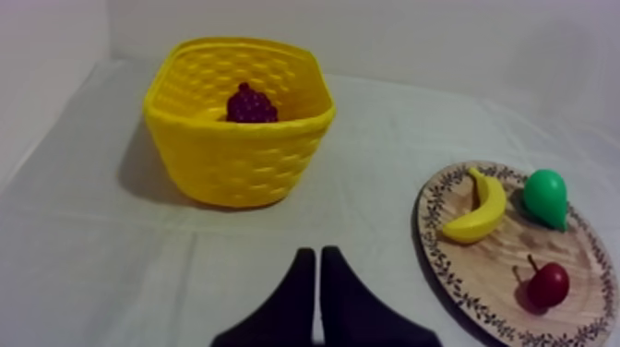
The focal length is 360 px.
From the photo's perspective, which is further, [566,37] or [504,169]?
[566,37]

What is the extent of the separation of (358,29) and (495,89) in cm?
35.3

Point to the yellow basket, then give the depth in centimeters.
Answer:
(238, 151), 31.7 centimeters

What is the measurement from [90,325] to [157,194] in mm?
172

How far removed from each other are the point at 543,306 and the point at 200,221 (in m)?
0.385

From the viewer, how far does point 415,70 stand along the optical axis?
696 mm

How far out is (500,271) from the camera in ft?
1.180

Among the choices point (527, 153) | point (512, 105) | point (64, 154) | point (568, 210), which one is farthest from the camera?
point (512, 105)

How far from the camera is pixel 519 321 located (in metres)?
0.302

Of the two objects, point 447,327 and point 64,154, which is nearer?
point 447,327

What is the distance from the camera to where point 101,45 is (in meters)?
0.581

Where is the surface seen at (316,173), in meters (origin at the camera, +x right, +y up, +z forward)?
(0.009, 0.005, 0.451)

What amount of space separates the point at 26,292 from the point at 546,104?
104.1 centimetres

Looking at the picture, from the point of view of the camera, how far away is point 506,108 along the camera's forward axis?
28.70 inches

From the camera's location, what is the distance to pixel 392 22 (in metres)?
0.633

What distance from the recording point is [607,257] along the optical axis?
380 mm

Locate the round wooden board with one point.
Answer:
(479, 269)

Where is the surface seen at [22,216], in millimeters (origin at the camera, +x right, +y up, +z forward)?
(-332, -46, 312)

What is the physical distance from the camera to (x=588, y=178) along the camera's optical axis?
561mm
